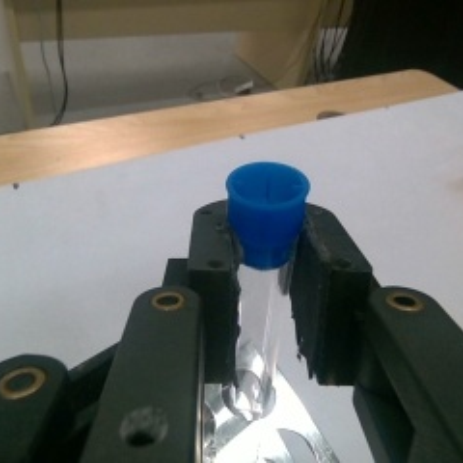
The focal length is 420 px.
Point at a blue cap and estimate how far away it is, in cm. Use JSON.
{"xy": [269, 213], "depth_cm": 9.2}
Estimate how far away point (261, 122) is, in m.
0.459
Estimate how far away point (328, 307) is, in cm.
8.0
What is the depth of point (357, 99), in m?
0.530
